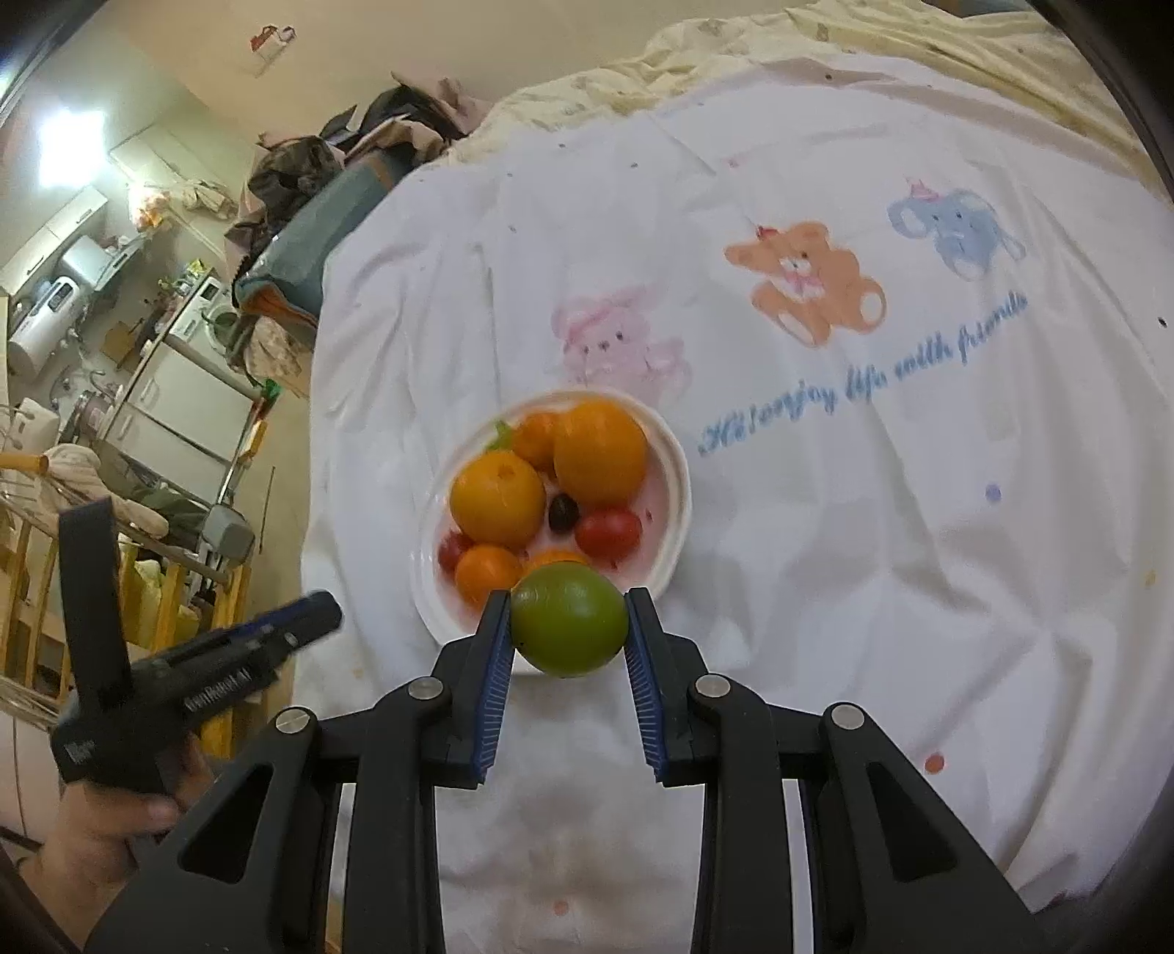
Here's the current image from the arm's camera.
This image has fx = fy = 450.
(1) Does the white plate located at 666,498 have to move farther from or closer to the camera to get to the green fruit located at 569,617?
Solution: closer
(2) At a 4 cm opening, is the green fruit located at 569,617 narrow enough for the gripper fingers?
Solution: yes
